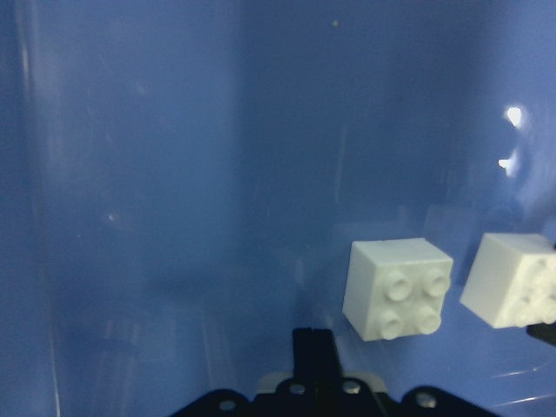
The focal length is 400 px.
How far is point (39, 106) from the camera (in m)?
0.112
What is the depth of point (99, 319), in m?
0.138
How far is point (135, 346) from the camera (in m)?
0.146
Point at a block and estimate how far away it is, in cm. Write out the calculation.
Location: (398, 278)
Edge pixels: (345, 292), (449, 286)
Size in the image = sqrt((449 - 345)^2 + (292 - 286)^2) = 104 px
True size: about 3.8 cm
Depth = focal length * true size / size in the image = 400 * 3.8 / 104 = 14.6 cm
